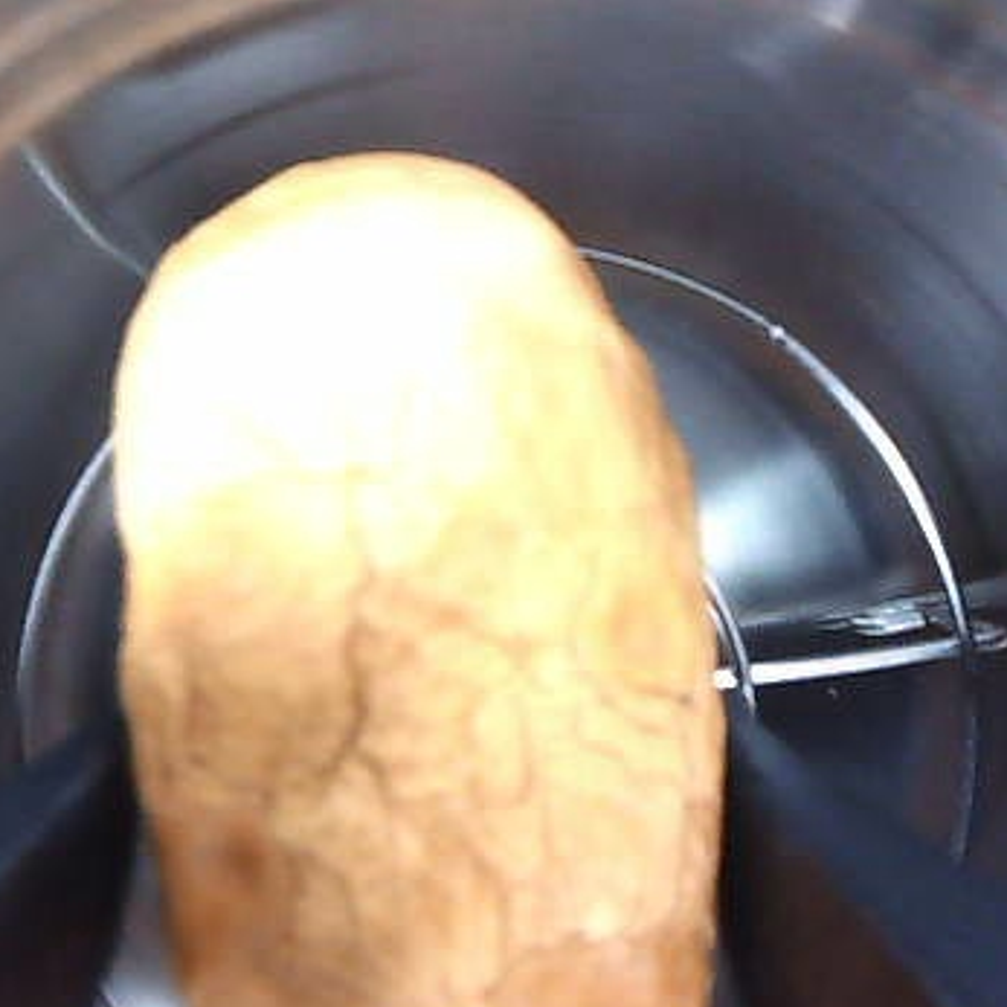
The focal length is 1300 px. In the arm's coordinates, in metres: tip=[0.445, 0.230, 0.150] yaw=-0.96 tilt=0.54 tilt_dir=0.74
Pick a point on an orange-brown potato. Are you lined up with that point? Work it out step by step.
Orange-brown potato: pixel (407, 671)
Going straight down, the gripper lands at: (425, 748)
Error right in the image ≈ 0.001 m
Error up in the image ≈ 0.008 m
Image right, in the arm's axes = (cos(yaw), sin(yaw)) = (cos(-0.96), sin(-0.96)) = (0.574, -0.819)
Image up, in the arm's axes = (-sin(yaw), cos(yaw)) = (0.819, 0.574)
Move = error right × image right + error up × image up = 0.001 × (0.574, -0.819) + 0.008 × (0.819, 0.574) = (0.007, 0.004) m
New position = tip + move = (0.445, 0.230) + (0.007, 0.004) = (0.452, 0.234) m
Distance to move = √(0.007² + 0.004²) = 0.008 m
Lined up (within 0.02 m)? 0.008 < 0.02, so yes
